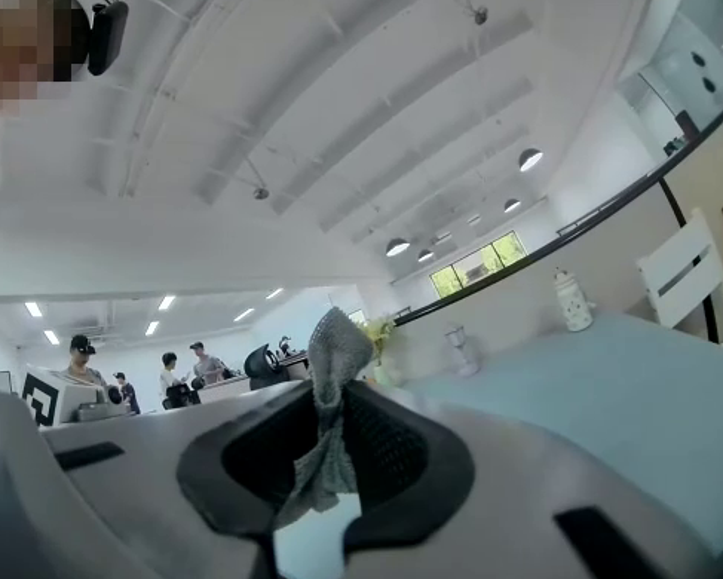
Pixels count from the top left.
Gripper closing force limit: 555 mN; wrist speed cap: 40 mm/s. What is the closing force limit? 555 mN
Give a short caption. A black gripper holds up a bunched cloth beside a pale blue table, with people in the background.
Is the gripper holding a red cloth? No, the cloth is grey.
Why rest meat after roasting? Resting lets the juices settle so less runs out when the meat is cut.
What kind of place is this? A large, bright indoor workspace
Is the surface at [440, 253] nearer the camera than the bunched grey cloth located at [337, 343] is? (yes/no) no
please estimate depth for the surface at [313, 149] 3.05 meters
